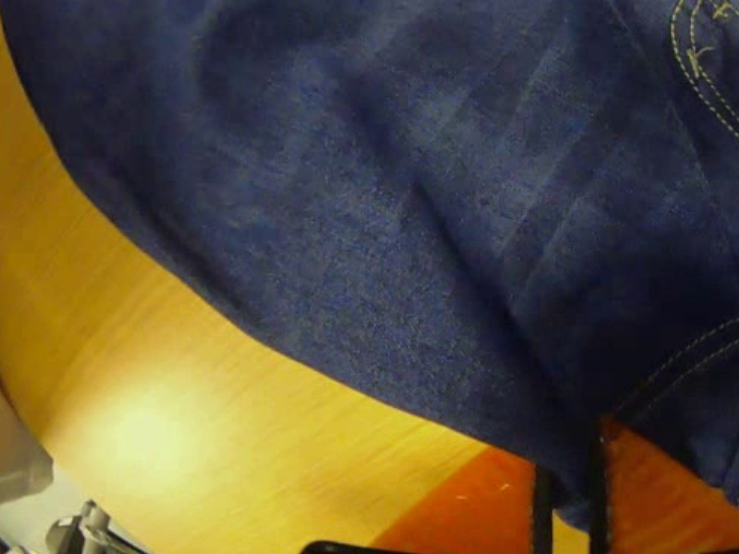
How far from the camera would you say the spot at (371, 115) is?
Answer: ~12.3 centimeters
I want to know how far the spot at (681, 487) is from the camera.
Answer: ~8.2 centimeters
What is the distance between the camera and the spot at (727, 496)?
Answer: ~10.6 centimeters
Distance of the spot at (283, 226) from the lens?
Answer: ~13.0 centimeters
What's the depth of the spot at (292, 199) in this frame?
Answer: ~12.9 centimeters
